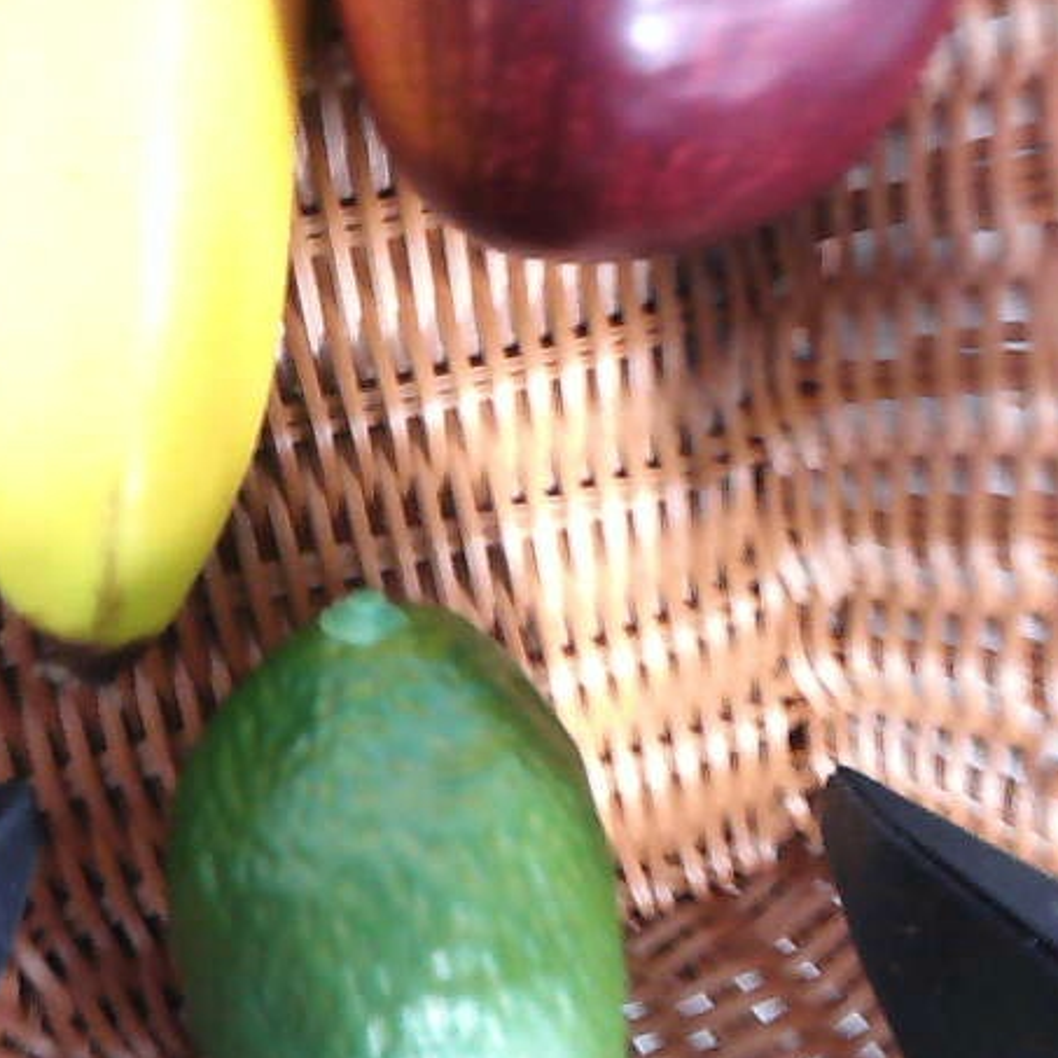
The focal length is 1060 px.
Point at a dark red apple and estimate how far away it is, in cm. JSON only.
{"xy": [643, 92], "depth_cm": 9.5}
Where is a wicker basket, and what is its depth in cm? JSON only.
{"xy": [652, 594], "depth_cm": 16.5}
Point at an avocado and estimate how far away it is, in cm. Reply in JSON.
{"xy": [398, 869], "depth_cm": 10.9}
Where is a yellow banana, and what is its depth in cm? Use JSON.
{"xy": [85, 288], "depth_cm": 10.4}
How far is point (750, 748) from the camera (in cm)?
17.4
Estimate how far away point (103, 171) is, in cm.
10.2
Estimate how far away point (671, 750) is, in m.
0.173
